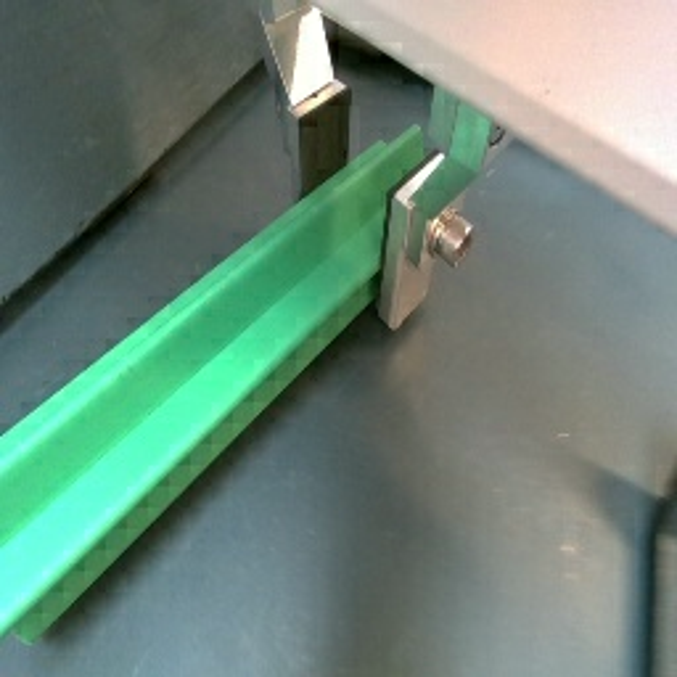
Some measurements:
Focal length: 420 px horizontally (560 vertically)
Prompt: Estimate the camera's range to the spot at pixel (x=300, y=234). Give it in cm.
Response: 12.9 cm

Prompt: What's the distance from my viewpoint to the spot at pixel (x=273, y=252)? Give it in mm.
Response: 124 mm

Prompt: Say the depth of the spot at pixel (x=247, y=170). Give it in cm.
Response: 19.2 cm

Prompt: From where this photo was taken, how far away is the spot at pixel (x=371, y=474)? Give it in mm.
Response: 121 mm

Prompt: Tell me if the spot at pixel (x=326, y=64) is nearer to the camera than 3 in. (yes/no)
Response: no

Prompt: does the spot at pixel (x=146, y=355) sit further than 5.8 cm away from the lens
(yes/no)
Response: yes

